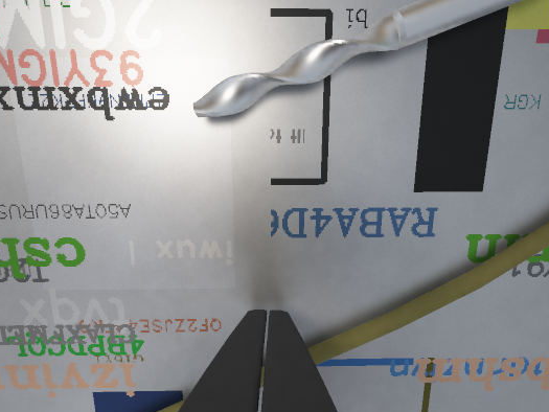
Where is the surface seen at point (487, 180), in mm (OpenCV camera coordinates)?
(77, -9, 115)

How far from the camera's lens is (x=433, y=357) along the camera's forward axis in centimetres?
12.8

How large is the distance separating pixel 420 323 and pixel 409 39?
0.337ft

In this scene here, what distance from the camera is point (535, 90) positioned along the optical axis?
110mm

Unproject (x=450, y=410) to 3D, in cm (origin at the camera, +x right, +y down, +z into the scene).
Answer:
(7.5, 8.8, 13.3)

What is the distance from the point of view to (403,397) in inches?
5.15

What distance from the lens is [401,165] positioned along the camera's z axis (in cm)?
11.4

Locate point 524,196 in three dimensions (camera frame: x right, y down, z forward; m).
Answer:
(0.092, -0.003, 0.117)

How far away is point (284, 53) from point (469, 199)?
8.4 cm

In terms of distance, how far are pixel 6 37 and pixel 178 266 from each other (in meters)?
0.093

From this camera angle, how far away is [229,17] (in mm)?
104

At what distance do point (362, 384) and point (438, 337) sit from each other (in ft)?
0.121

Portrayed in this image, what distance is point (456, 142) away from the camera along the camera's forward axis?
11.3 cm

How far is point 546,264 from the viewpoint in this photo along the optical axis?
122 mm

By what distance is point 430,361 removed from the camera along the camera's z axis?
12.8cm

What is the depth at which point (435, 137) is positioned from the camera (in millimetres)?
112
